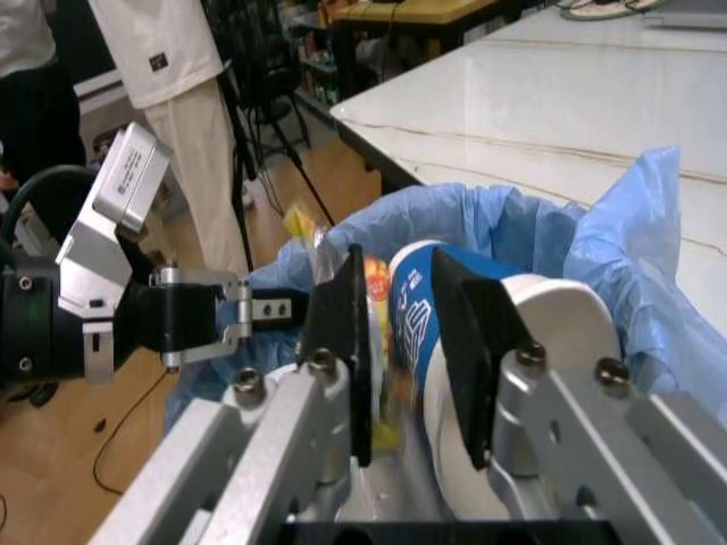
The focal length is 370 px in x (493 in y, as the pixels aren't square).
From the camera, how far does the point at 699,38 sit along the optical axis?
0.577 metres

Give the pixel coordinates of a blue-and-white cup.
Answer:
(415, 324)

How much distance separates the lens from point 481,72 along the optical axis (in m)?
0.727

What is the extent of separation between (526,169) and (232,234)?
1102 mm

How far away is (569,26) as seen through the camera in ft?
2.558

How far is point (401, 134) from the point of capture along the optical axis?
0.620 meters

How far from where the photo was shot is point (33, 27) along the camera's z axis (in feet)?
4.240

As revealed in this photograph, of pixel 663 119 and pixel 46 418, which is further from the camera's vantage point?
pixel 46 418

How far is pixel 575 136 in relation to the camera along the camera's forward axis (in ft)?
1.544

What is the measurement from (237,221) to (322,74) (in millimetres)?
1982

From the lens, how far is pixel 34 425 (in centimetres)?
154.9

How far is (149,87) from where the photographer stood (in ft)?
3.541

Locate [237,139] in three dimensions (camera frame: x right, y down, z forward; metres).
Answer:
(-0.453, -0.379, 1.361)

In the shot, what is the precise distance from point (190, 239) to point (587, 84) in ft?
7.955

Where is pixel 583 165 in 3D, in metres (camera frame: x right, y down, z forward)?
(0.260, -0.096, 0.425)

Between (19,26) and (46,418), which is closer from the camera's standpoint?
(19,26)

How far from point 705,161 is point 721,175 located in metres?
0.024

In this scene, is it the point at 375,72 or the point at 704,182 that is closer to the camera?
the point at 704,182
